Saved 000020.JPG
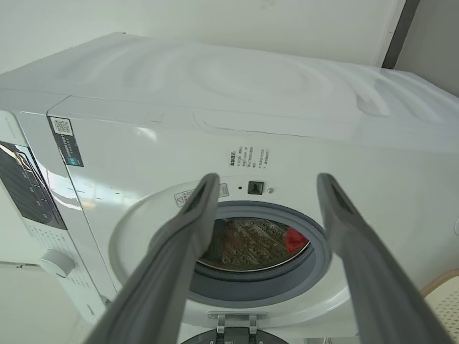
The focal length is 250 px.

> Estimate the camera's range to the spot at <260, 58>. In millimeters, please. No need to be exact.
633 mm
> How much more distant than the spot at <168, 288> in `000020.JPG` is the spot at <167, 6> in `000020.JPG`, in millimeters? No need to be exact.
677 mm
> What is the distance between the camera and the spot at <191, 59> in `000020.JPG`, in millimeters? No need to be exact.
534 mm
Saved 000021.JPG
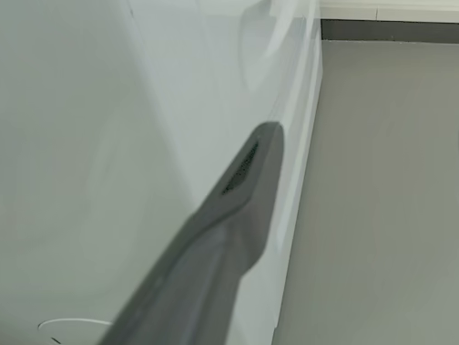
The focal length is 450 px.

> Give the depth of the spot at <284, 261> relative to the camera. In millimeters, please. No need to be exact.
499 mm
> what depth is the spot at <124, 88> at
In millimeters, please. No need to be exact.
192 mm
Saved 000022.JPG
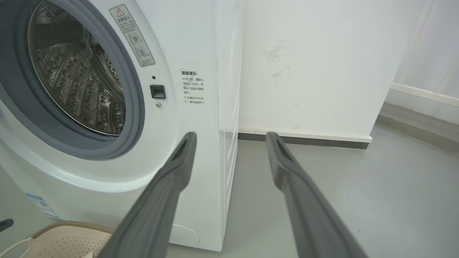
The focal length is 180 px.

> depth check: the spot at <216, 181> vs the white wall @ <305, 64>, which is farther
The white wall @ <305, 64>
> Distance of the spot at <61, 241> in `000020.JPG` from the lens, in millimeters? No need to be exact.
449 mm
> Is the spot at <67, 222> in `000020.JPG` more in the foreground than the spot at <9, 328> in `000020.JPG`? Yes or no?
Yes
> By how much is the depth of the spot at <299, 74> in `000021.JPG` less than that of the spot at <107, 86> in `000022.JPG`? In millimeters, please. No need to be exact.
134 mm
